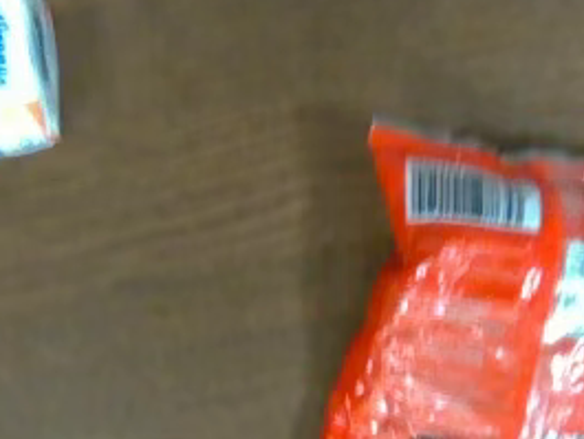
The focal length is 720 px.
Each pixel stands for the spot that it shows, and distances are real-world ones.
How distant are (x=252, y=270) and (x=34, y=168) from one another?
89 millimetres

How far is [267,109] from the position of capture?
267 millimetres

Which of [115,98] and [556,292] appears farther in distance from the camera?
[115,98]

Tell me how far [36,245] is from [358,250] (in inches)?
4.67

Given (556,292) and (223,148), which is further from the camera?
(223,148)

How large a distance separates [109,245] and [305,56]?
0.331ft

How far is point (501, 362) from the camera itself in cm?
23.0

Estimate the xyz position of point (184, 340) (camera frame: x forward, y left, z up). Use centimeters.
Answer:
(26.5, 4.0, -4.5)

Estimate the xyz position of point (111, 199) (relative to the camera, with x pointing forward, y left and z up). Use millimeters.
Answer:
(265, 67, 7)

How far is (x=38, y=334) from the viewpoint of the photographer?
10.41 inches

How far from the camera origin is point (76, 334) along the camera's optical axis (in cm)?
26.5

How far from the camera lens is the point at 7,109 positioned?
0.784 feet

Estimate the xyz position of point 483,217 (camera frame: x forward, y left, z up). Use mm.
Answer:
(231, -62, 1)

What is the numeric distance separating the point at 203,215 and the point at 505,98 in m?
0.121

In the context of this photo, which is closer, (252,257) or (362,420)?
(362,420)

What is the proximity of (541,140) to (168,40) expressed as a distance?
14.4 cm

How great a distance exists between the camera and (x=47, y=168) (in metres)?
0.265

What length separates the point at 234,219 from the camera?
266mm

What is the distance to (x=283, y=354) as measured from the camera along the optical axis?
266 mm

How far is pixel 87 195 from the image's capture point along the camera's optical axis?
10.44 inches

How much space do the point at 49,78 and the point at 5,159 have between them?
0.036m
